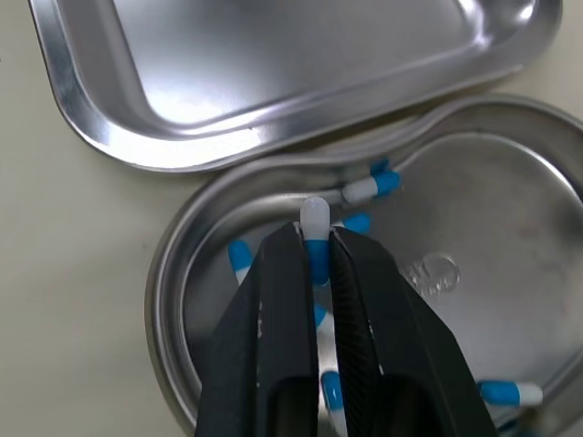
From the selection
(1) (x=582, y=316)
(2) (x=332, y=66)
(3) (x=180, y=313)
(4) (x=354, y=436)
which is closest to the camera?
(4) (x=354, y=436)

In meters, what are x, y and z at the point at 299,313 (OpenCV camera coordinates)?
(0.001, 0.015, 0.067)

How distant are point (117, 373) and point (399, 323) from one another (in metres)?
0.114

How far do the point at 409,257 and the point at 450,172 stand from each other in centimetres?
4.0

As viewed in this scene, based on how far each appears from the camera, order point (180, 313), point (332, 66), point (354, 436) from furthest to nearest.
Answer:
point (332, 66) → point (180, 313) → point (354, 436)

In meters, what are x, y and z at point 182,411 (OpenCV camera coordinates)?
(-0.031, 0.055, 0.121)

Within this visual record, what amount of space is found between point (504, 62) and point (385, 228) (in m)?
0.081

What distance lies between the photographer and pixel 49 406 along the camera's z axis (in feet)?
0.461

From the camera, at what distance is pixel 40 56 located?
176mm

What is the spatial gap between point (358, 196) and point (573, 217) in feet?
0.287

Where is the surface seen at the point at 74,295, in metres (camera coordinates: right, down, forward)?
(-0.077, 0.027, 0.150)

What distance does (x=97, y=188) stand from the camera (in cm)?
16.2

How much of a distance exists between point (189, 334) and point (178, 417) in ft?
0.081

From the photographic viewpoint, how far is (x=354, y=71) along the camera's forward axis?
0.616ft

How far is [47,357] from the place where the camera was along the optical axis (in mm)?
144

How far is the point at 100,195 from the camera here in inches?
6.36

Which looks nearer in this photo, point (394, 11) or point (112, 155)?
point (112, 155)

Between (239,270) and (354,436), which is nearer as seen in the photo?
(354,436)

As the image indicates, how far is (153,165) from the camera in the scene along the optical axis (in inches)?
5.57

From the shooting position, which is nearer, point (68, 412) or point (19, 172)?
point (68, 412)

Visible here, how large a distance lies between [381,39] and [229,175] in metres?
0.104

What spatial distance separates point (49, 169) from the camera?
0.163m

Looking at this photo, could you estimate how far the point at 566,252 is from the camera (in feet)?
0.547
